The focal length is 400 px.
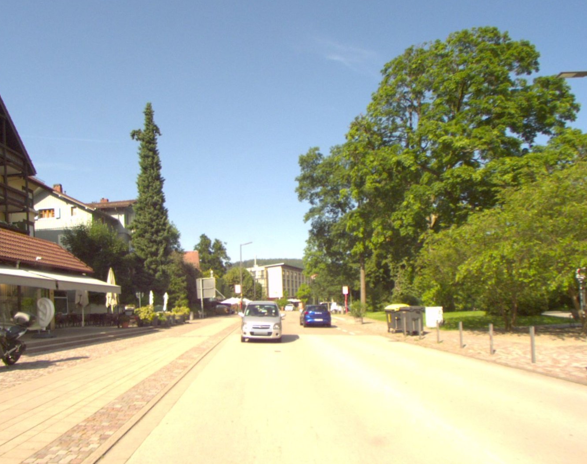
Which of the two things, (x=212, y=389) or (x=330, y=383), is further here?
(x=330, y=383)

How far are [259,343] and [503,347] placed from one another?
8.76 m

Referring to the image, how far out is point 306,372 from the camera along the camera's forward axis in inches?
374

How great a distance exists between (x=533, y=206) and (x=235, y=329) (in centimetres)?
1624

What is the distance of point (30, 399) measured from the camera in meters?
6.08

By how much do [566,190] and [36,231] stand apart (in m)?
41.8

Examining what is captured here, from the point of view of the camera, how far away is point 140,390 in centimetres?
699

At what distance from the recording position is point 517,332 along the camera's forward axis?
61.9ft

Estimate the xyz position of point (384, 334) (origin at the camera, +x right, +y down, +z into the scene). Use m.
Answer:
(4.70, 5.52, 21.57)

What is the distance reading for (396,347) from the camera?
15.4m

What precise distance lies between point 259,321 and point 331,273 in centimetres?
3793

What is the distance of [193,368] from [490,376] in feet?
23.0

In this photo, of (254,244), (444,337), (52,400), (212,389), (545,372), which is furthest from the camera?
(254,244)

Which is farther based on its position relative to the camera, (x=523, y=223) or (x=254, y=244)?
(x=254, y=244)

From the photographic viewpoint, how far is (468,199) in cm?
2694

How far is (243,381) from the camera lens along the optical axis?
320 inches

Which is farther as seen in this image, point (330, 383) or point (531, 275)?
point (531, 275)

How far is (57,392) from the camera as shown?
21.7 ft

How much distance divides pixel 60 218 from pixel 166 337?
26.9 m

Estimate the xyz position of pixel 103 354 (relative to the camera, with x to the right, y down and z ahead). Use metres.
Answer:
(-6.23, 3.92, 11.83)

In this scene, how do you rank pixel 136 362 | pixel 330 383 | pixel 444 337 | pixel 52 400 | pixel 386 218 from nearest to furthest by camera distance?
pixel 52 400, pixel 330 383, pixel 136 362, pixel 444 337, pixel 386 218

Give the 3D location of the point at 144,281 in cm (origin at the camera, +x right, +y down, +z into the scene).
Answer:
(-1474, 474, 3728)

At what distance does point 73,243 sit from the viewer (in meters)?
33.7
